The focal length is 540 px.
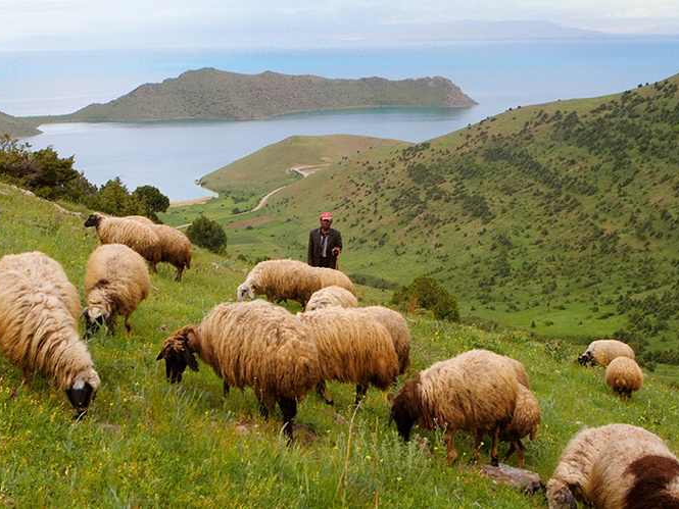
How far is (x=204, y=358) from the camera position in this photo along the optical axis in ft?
25.4

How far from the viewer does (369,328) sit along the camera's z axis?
8.98m

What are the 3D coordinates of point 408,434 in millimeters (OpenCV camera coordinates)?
(1062, 2751, 8186)

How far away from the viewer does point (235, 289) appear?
17425 millimetres

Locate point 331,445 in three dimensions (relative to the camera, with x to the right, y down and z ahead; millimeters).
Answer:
(-103, 2404, 6734)

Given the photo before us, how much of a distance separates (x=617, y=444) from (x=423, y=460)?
3104mm

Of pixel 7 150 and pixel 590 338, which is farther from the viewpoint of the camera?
pixel 590 338

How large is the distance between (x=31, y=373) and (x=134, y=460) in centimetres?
259

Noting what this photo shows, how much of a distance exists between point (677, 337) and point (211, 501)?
200 ft

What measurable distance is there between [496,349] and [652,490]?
30.1 feet

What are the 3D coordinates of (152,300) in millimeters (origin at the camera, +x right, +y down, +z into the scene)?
(-4217, 1039, 12082)

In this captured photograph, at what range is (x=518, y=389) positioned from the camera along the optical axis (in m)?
8.03

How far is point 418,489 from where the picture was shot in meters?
5.37

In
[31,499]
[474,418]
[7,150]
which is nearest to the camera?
[31,499]

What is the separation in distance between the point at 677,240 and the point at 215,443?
3195 inches

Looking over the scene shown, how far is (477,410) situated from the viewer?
25.2 feet

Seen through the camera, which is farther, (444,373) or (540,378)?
(540,378)

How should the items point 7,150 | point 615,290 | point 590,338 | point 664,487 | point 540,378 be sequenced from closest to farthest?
point 664,487, point 540,378, point 7,150, point 590,338, point 615,290

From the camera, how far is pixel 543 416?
10.1 metres

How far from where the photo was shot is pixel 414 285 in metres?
33.0

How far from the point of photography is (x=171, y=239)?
53.5 feet

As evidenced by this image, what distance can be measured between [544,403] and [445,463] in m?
5.16

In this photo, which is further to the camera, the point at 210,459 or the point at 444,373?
the point at 444,373
